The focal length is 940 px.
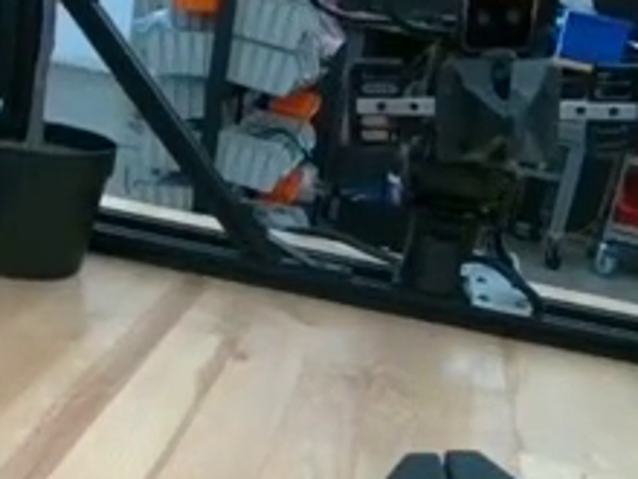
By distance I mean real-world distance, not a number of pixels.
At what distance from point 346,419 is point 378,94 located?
0.204 m

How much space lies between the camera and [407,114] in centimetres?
60.4

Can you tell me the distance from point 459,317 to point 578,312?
4.56 inches

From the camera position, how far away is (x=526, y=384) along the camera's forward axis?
0.646 meters

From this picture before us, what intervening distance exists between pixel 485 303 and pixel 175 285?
0.799 feet

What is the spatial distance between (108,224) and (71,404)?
307mm

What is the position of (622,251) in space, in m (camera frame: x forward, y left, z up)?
(3.864, -1.252, -0.052)

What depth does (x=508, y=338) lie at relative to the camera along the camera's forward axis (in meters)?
0.735

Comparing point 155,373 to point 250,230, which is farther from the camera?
point 250,230

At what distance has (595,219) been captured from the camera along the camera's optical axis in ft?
12.789

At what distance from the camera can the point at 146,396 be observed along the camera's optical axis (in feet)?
1.740

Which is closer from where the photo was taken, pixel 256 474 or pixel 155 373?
pixel 256 474

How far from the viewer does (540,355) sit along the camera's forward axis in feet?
2.335

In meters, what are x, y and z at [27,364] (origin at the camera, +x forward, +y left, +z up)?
(0.543, 0.167, -0.073)

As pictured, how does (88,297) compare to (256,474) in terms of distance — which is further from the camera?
(88,297)

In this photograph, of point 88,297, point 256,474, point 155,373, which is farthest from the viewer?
point 88,297

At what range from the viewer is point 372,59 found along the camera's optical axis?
1.990ft

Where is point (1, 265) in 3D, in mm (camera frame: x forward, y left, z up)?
(675, 225, -20)

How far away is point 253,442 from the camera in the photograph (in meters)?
0.498

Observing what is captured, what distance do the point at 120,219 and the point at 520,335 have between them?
0.344 meters

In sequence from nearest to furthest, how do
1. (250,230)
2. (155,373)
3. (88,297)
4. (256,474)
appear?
1. (256,474)
2. (155,373)
3. (88,297)
4. (250,230)

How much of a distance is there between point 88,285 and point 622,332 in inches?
16.62

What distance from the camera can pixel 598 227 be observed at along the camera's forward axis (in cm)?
384.7
